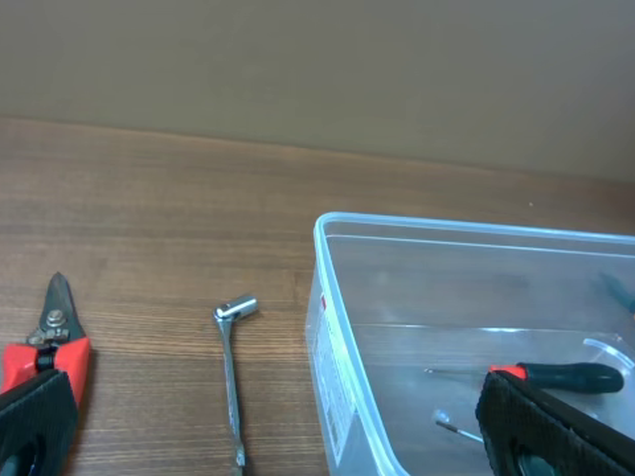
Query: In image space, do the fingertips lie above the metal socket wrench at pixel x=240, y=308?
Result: no
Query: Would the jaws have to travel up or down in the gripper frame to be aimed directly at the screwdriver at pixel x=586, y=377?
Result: down
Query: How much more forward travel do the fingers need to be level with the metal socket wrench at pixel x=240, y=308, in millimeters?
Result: 199 mm
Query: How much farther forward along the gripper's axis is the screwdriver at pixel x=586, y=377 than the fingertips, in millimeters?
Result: 165 mm
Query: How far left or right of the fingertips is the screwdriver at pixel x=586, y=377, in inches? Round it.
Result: right by 9 in
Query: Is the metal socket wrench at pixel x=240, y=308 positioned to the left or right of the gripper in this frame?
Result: left
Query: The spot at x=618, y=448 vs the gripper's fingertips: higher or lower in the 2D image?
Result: lower
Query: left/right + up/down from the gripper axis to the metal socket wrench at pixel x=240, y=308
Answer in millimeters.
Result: left by 30 mm, down by 118 mm
